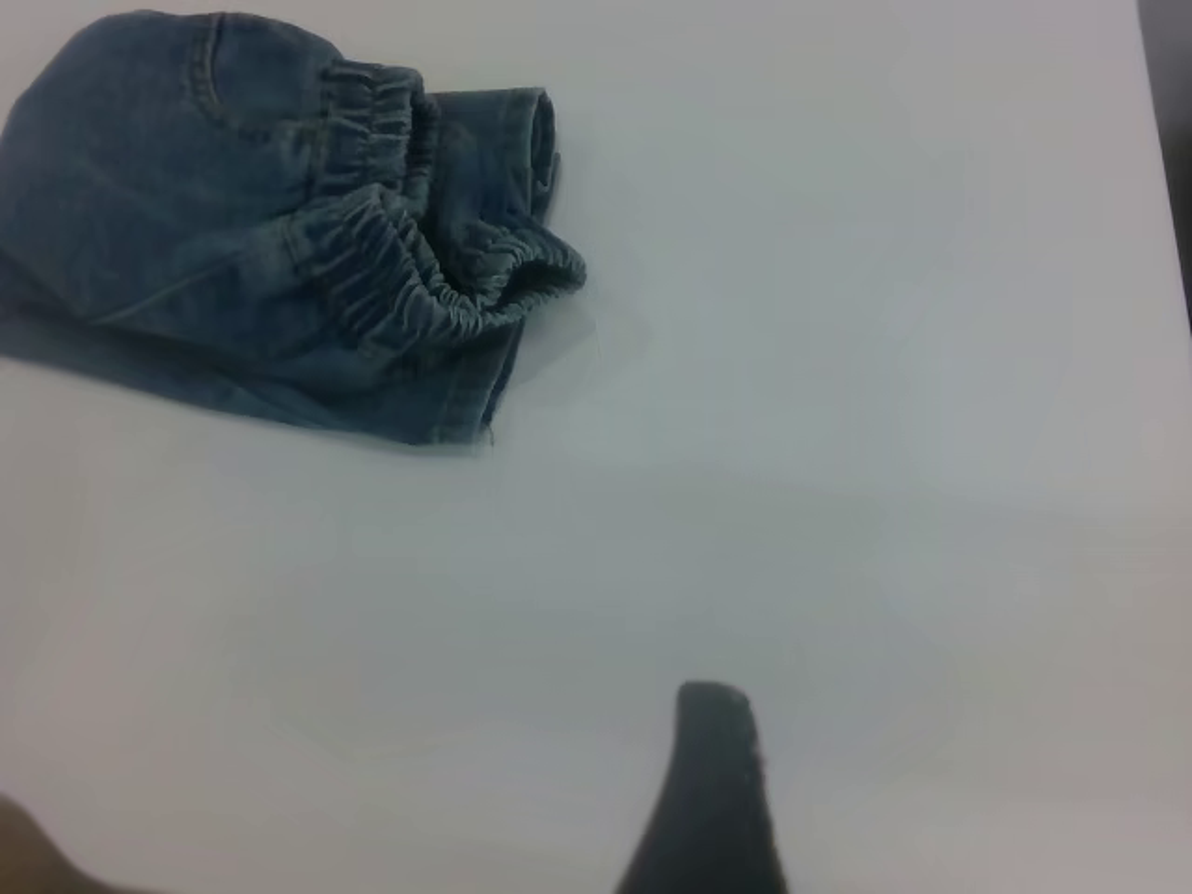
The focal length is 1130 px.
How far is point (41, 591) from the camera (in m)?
0.461
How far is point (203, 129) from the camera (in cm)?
46.7
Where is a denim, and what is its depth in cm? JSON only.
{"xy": [263, 228], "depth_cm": 43.5}
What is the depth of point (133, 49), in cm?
48.9
